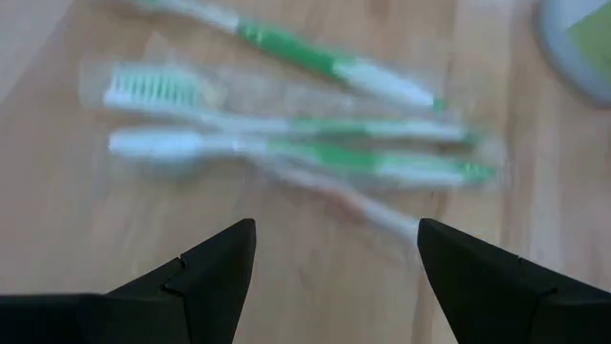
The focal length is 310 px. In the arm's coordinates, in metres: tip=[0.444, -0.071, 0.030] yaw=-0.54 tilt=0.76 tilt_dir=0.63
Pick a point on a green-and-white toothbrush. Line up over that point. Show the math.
Green-and-white toothbrush: at (348, 68)
Spot straight below the gripper: (308, 240)
Error right in the picture ≈ 0.020 m
Error up in the picture ≈ 0.089 m
Picture right, in the arm's axes = (cos(yaw), sin(yaw)) = (cos(-0.54), sin(-0.54)) = (0.858, -0.514)
Picture up, in the arm's axes = (-sin(yaw), cos(yaw)) = (0.514, 0.858)
Move = error right × picture right + error up × picture up = 0.020 × (0.858, -0.514) + 0.089 × (0.514, 0.858) = (0.063, 0.066) m
New position = tip + move = (0.444, -0.071) + (0.063, 0.066) = (0.507, -0.005) m
Distance to move = √(0.063² + 0.066²) = 0.091 m
Lined up to begin with (within 0.02 m)? 0.091 ≥ 0.02, so no
